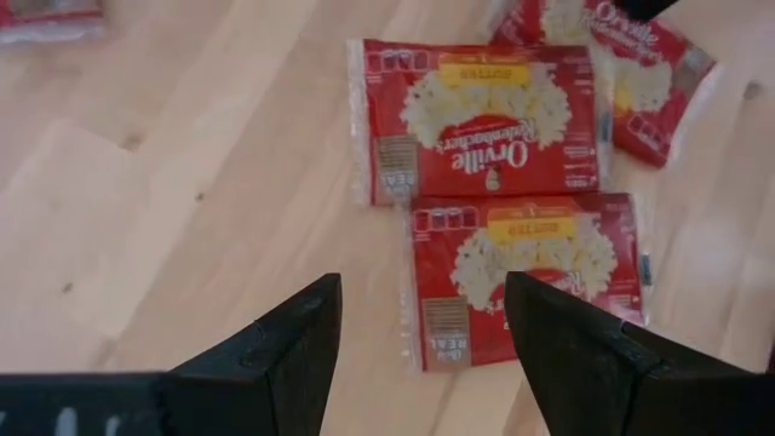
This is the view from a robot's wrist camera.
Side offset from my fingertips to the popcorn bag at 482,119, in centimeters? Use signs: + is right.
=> +5.0
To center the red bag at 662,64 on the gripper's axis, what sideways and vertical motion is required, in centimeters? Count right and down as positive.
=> (+19.4, -6.7)
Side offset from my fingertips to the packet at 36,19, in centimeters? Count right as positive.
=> -20.9
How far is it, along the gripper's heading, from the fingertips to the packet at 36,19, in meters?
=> 0.146
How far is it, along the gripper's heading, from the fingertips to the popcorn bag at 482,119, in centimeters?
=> 17.0
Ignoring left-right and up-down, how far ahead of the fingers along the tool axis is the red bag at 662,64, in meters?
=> 0.219
